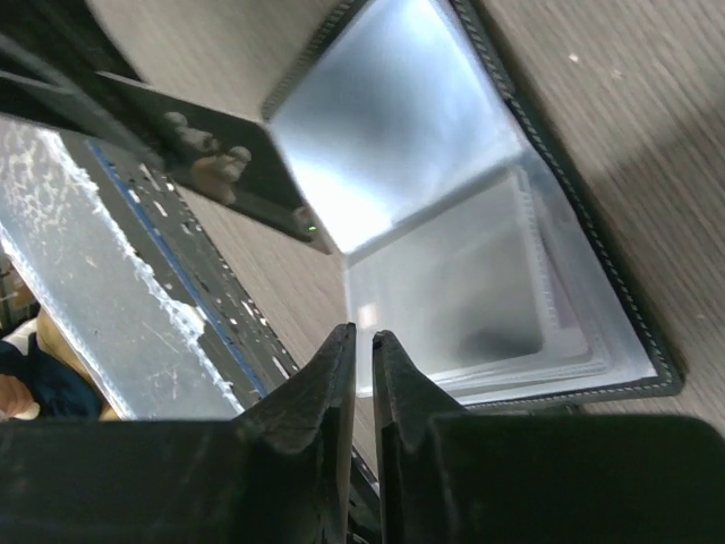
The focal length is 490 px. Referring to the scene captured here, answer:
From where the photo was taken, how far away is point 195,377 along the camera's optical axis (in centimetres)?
42.7

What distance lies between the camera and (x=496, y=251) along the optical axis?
0.455ft

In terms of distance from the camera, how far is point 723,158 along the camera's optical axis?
0.11 meters

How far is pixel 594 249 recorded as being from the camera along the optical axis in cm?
14.1

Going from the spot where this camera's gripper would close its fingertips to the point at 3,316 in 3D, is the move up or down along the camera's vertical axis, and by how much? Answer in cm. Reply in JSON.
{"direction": "down", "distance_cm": 6.7}

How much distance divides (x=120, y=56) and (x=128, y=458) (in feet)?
0.53

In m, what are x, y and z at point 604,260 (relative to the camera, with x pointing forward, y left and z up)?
(0.140, -0.070, 0.003)

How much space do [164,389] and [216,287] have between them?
0.779 ft

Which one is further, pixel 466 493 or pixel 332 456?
pixel 332 456

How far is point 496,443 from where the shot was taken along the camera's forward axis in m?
0.03

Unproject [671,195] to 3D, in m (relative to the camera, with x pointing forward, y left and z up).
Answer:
(0.125, -0.080, 0.020)

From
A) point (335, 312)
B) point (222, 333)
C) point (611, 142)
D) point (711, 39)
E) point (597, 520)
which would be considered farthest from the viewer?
point (222, 333)

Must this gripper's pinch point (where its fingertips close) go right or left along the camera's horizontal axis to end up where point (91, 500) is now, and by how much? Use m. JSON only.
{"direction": "left", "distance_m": 0.017}

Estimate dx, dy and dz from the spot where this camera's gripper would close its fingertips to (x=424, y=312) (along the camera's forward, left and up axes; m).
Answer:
(0.012, -0.020, 0.007)

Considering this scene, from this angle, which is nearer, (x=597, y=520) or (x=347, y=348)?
(x=597, y=520)

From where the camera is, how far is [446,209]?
0.16m

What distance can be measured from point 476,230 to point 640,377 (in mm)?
69

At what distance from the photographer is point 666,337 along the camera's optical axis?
141 millimetres

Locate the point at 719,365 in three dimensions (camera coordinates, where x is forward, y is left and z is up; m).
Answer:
(0.135, -0.101, -0.026)

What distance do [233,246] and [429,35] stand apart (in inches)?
7.25

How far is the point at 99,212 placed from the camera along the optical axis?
1.309 ft

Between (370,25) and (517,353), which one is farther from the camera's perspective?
(370,25)

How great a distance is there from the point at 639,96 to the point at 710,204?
32 mm

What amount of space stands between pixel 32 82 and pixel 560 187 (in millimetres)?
168

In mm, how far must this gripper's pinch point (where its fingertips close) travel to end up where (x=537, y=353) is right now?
51

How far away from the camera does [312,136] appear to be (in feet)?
0.61

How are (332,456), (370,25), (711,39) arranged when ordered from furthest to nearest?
(370,25) > (711,39) > (332,456)
